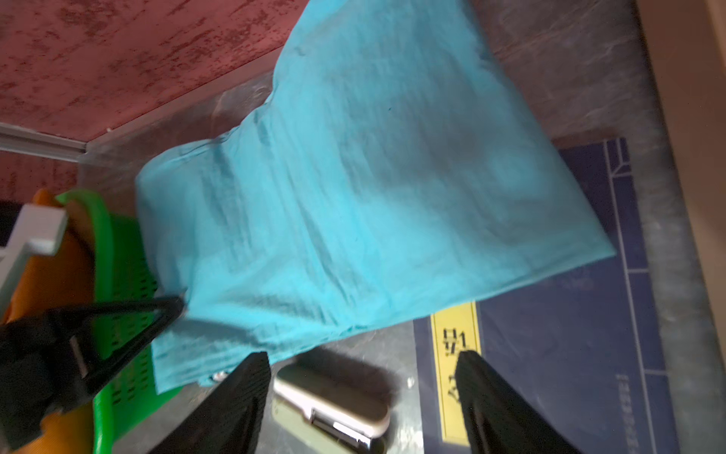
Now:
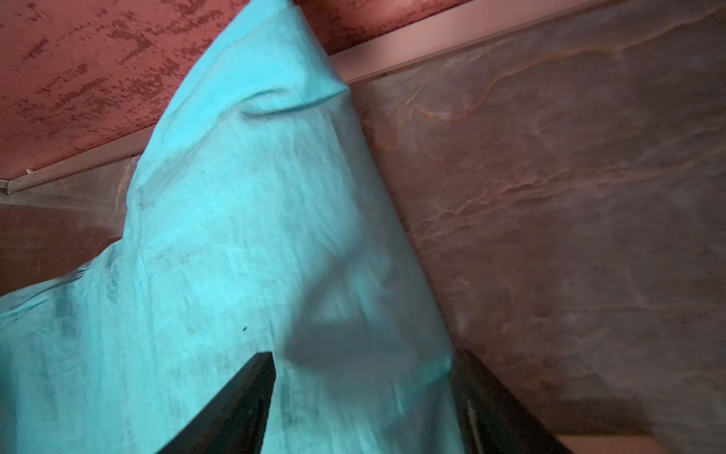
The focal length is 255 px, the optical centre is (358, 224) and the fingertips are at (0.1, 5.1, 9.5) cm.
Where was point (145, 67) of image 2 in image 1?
[243, 18]
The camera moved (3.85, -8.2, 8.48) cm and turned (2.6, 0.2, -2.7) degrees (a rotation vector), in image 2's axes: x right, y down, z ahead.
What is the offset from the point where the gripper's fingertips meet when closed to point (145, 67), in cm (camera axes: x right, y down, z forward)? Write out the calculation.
In image 1: (243, 18)
Lens distortion: small
Corrected for the turn = (243, 18) rotated by (-2.6, -0.2, 2.7) degrees = (255, 31)
Parallax in x = 255 − 145 = 110 px
Pixels from centre = 255 − 358 = -103 px
Depth = (focal length × move right − pixels from centre × move ahead) / parallax = (255 × 3.85 − (-103) × 8.48) / 110 = (981.75 − (-873.44)) / 110 = 1855.19 / 110 = 16.9 cm
Right of the camera ≈ -14.3 cm
Down from the camera ≈ -9.7 cm
From the fingertips = (right, down, depth) − fingertips = (-14.3, -9.7, 16.9) − (0.1, 5.1, 9.5) = (-14.4, -14.8, 7.4) cm
Between the fingers? no
